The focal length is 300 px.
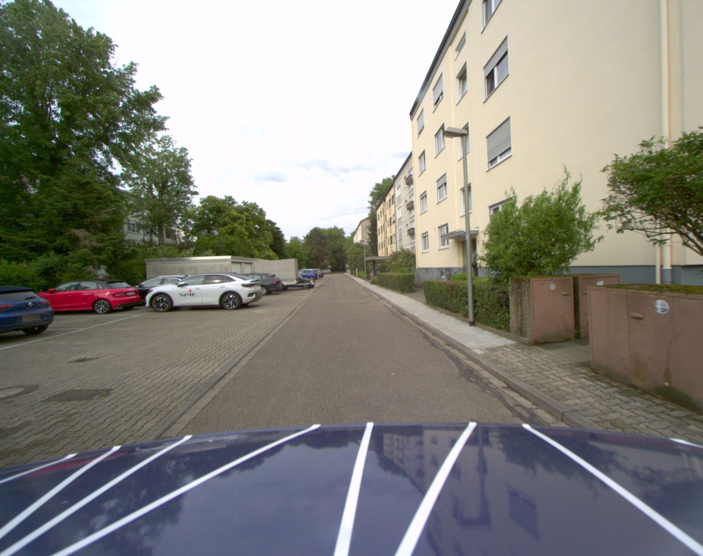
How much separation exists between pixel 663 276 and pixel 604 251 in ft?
4.81

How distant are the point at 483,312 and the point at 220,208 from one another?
48252 mm

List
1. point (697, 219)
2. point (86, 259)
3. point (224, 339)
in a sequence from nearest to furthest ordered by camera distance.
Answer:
point (697, 219)
point (224, 339)
point (86, 259)

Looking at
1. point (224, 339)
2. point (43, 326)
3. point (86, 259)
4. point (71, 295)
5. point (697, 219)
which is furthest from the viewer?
point (86, 259)

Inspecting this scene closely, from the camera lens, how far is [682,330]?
2.52 meters

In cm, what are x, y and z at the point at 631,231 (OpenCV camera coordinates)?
(308, -51, 311)

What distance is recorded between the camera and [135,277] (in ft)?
72.5

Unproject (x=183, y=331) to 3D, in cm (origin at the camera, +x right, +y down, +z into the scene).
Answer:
(-498, 158, 947)

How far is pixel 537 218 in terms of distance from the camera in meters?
5.61

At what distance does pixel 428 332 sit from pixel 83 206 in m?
20.1

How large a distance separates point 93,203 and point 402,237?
2858cm

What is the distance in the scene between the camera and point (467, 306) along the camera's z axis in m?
7.17

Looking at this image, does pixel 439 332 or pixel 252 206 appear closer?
pixel 439 332

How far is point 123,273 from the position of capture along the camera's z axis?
18.6m

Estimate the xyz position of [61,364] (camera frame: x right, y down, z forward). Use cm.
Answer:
(-599, 179, 677)

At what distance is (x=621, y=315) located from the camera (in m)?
3.09

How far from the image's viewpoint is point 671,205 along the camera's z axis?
2914 millimetres

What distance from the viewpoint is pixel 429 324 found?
821 centimetres

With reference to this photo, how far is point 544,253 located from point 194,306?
12672mm

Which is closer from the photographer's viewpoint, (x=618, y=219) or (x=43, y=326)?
(x=618, y=219)

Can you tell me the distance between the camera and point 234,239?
38784 millimetres

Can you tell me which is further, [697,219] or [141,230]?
[141,230]

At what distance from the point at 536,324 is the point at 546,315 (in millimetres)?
214
